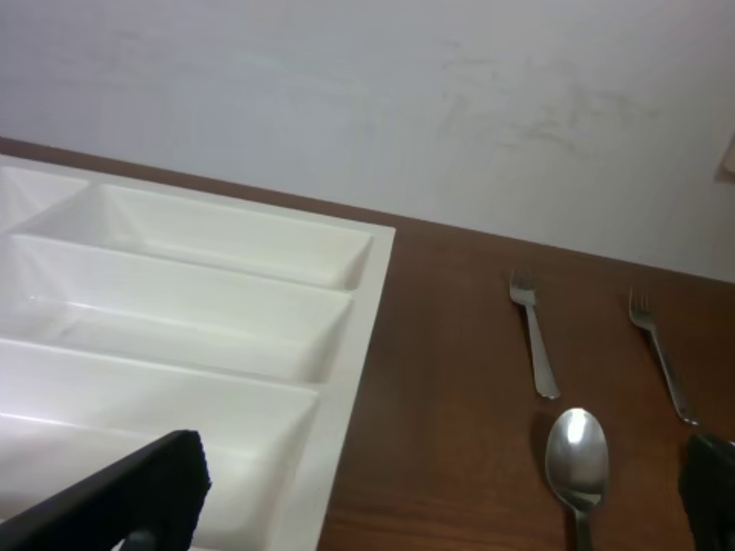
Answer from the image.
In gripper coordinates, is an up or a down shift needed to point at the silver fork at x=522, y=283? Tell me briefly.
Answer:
Shift down.
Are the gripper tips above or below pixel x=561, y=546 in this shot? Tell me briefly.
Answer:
The gripper tips appear above pixel x=561, y=546 in the shot.
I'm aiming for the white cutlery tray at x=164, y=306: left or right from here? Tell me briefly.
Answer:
It's left for the white cutlery tray at x=164, y=306.
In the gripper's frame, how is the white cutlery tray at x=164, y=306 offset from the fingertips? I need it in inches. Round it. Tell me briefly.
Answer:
It's 8in left, 4in down and 10in forward.
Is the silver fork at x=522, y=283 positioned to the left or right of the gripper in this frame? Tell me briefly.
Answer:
For the silver fork at x=522, y=283, it's right.
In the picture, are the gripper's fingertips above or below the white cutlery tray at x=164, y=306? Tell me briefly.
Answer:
In the picture, the gripper's fingertips are below the white cutlery tray at x=164, y=306.
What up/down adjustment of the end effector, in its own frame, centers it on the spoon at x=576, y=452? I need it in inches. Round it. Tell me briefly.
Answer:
The gripper should go 6in down.
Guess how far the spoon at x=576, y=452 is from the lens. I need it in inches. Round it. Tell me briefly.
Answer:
Estimated at 12in.
